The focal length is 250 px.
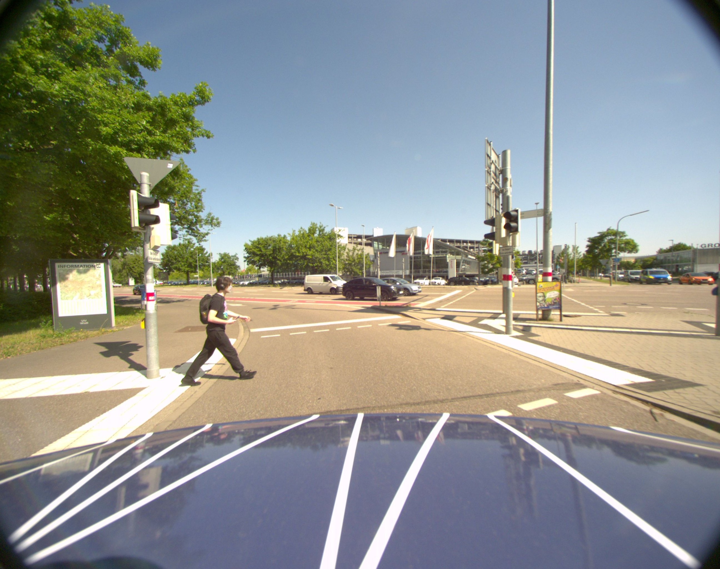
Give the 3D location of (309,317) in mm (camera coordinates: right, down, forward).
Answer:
(-2512, 1425, 12118)

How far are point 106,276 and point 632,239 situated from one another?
56033mm

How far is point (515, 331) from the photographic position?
749 centimetres

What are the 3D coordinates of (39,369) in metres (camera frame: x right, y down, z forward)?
(-6.45, 1.65, 5.06)

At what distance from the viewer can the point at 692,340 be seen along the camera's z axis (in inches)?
228

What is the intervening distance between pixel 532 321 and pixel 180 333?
12.1m

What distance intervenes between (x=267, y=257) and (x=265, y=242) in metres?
3.17

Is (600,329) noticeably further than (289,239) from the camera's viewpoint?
No

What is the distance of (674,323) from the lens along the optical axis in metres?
7.56

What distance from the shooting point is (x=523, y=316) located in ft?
32.7

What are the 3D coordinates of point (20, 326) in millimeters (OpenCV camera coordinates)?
(-13888, 1613, 10302)

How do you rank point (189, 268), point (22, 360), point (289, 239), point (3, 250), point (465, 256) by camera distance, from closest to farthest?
point (22, 360) < point (3, 250) < point (289, 239) < point (465, 256) < point (189, 268)

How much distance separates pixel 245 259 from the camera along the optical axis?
53.8m

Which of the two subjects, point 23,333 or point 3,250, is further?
point 3,250

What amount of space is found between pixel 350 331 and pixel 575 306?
11514mm

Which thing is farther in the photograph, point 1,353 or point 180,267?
point 180,267

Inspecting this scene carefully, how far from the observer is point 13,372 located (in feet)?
16.1

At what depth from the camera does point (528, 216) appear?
8314 millimetres

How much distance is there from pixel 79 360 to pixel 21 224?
5.72 m

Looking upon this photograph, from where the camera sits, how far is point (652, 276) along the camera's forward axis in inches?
1213

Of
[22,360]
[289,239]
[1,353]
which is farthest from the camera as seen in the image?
[289,239]

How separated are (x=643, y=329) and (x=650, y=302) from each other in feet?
30.3

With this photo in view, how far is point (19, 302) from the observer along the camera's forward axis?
11413 mm
